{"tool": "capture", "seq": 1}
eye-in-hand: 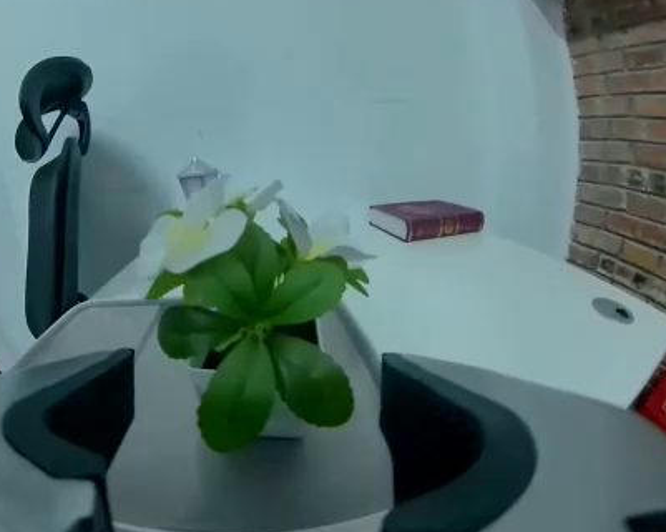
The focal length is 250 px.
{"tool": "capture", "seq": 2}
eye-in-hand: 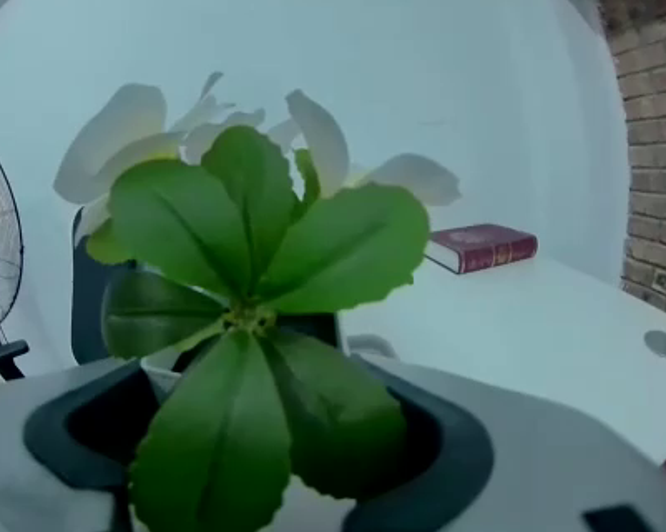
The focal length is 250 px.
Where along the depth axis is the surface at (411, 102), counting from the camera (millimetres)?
534 millimeters

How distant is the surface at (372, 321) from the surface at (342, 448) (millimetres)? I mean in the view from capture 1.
155 millimeters

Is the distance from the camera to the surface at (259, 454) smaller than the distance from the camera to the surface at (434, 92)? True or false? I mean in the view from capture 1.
true

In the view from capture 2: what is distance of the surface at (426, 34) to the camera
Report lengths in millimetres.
480 millimeters

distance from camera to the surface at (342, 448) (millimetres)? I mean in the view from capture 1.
141 millimeters

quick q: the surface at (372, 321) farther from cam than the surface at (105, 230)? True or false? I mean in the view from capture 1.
false

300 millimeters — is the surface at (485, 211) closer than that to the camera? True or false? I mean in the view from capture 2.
false

